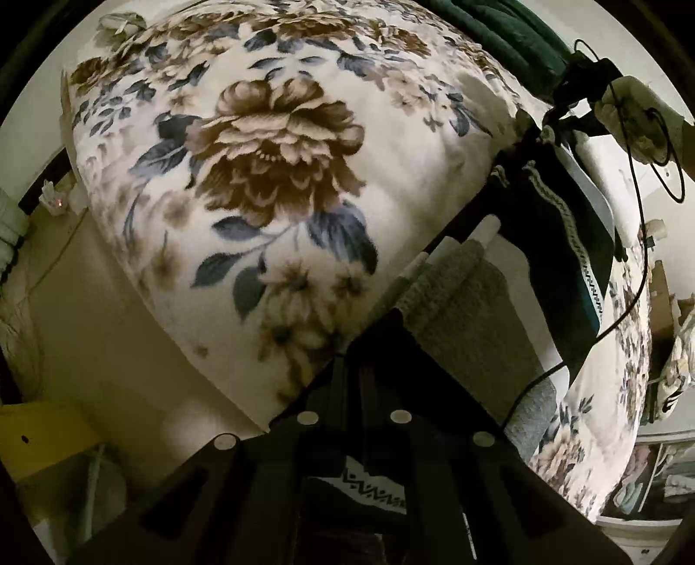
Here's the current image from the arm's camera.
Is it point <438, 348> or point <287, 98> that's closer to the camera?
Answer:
Point <438, 348>.
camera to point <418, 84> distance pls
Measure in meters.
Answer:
Looks like 0.221m.
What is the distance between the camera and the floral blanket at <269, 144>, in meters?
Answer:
Estimated at 0.188m.
